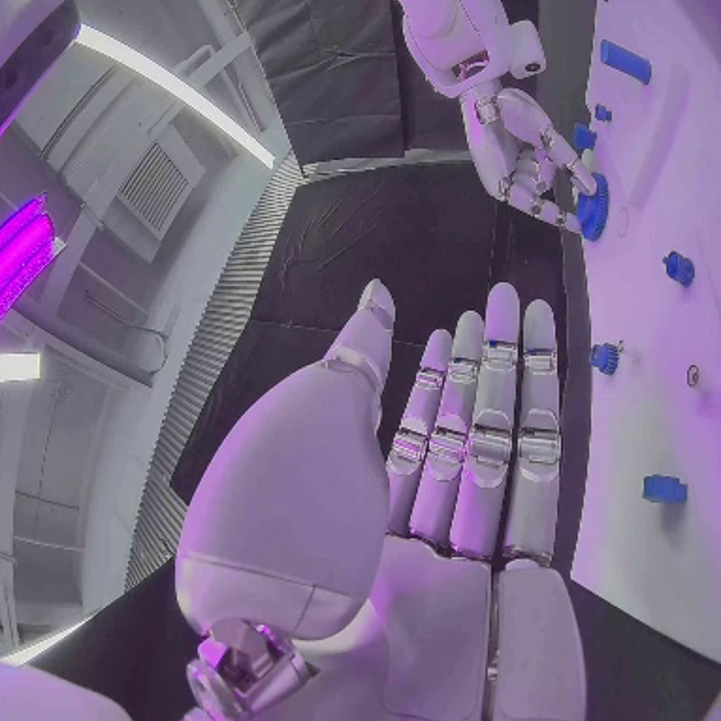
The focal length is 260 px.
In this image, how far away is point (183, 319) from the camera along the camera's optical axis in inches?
62.47

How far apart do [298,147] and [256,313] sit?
78.6 cm

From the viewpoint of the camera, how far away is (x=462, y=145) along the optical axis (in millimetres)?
1098

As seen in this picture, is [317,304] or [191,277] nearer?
[317,304]

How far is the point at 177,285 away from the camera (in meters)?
1.70

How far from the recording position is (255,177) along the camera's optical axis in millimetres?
1829

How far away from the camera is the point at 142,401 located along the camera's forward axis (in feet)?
4.87

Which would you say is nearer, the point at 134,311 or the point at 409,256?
the point at 409,256

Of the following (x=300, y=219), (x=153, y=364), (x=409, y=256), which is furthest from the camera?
(x=153, y=364)

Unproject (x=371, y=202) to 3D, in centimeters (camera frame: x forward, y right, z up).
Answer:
(109.3, 5.2, 57.8)

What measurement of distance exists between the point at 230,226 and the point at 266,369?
1237mm

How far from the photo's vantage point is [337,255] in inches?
41.65

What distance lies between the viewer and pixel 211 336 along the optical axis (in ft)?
4.46

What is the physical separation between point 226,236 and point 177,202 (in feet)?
2.23

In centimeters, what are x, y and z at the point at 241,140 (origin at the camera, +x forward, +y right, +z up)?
(139.9, -78.4, 120.4)

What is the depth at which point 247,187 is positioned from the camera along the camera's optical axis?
182.1 centimetres

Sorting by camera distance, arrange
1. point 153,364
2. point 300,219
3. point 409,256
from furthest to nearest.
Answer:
point 153,364, point 300,219, point 409,256

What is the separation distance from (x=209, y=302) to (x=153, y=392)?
0.72 meters

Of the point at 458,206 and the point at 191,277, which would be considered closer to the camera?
the point at 458,206

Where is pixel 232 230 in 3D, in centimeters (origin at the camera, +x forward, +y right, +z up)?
(167.0, -93.2, 78.0)

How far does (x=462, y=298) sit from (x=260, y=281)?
95.6cm

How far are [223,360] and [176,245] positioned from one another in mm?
1289

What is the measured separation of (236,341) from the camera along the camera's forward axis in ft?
4.01
